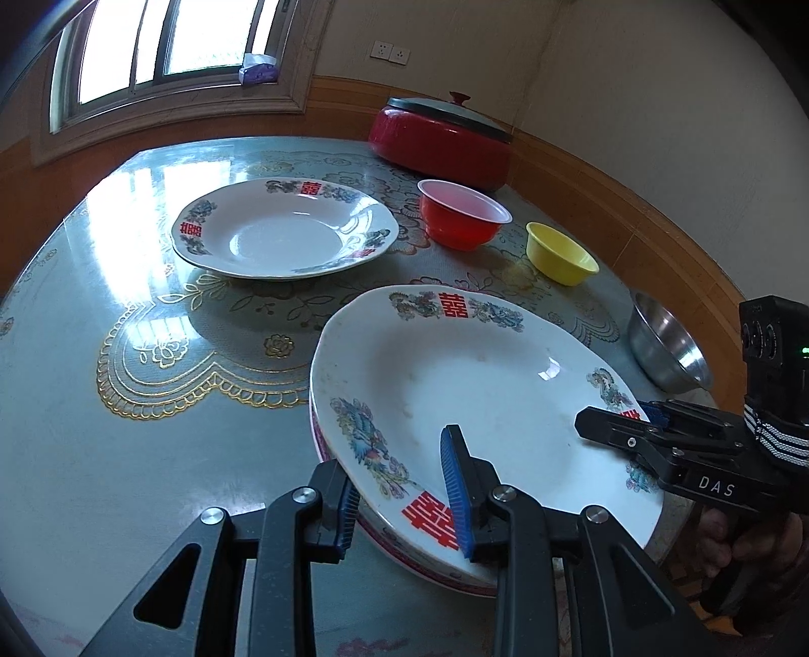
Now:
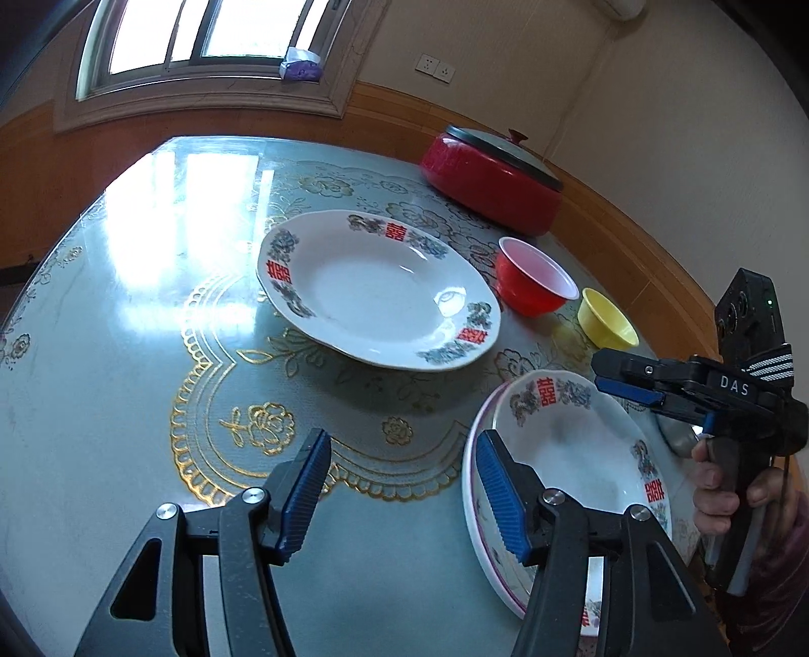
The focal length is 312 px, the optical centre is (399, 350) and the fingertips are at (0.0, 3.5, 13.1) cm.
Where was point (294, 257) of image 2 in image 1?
[209, 219]
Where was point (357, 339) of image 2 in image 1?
[250, 269]
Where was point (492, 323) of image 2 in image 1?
[384, 242]
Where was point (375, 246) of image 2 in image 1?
[289, 202]
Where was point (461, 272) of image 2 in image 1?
[368, 209]
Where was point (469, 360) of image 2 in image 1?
[341, 267]
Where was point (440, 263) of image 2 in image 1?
[349, 206]
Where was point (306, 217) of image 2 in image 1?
[227, 189]
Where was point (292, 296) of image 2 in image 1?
[196, 244]
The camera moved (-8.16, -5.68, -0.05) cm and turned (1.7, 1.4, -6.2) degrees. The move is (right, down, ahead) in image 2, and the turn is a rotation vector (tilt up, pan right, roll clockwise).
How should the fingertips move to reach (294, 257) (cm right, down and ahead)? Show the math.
In image 1: (209, 219)
Lens distortion: too large to triangulate
Estimated depth ≈ 23.5 cm
Right of the camera ≈ -8.6 cm
Down from the camera ≈ -7.6 cm
From the fingertips = (right, down, depth) - fingertips = (-8.6, -7.6, 23.5) - (0.0, 3.5, 13.1) = (-8.6, -11.1, 10.4) cm
Between the fingers? no
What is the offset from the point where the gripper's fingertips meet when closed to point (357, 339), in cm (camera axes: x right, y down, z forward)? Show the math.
In image 1: (250, 269)
Lens distortion: too large to triangulate
Estimated depth ≈ 20.7 cm
Right of the camera = (x - centre x) · depth / focal length = (357 - 399) · 20.7 / 312 = -2.8 cm
Down from the camera = (y - centre y) · depth / focal length = (339 - 350) · 20.7 / 312 = -0.7 cm
From the fingertips = (right, down, depth) - fingertips = (-2.8, -0.7, 20.7) - (0.0, 3.5, 13.1) = (-2.8, -4.2, 7.6) cm
Between the fingers? no
